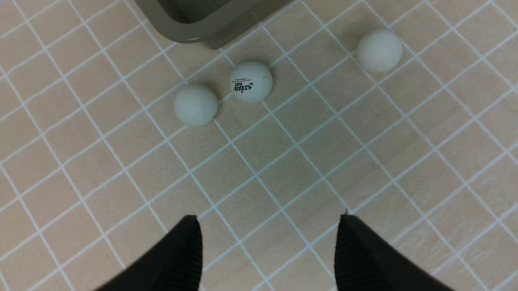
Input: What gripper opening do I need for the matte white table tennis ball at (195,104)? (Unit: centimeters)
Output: I'd put it at 3.9 cm.
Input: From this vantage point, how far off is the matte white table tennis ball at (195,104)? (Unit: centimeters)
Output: 32.0 cm or so.
